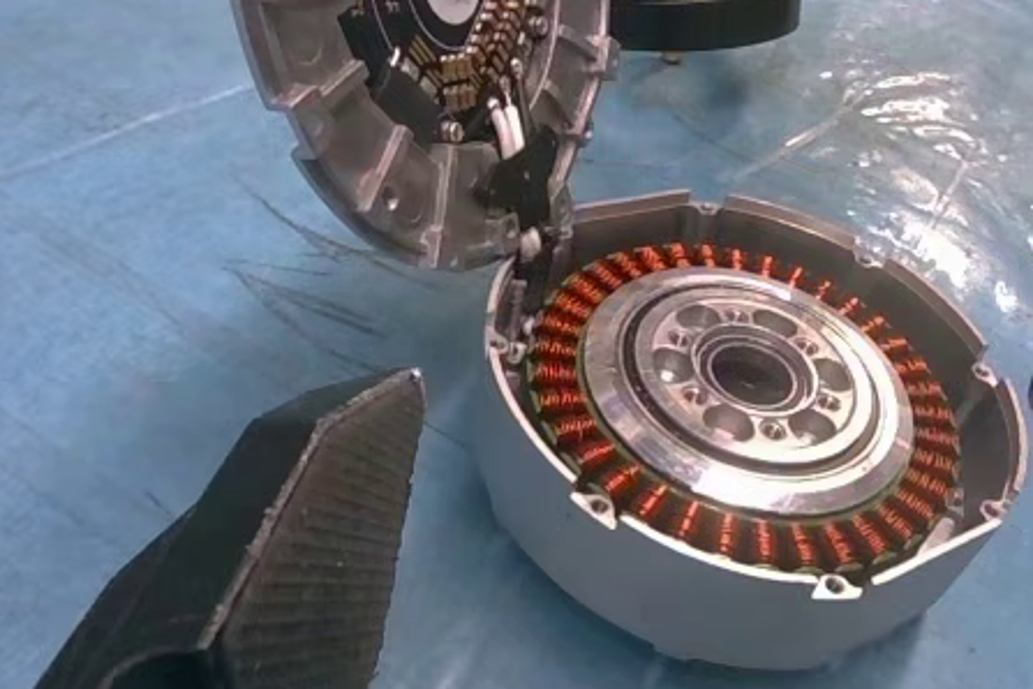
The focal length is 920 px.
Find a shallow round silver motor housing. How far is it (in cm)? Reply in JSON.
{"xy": [752, 438], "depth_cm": 14.0}
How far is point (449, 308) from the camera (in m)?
0.186
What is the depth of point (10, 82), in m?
0.217
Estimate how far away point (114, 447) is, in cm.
14.9
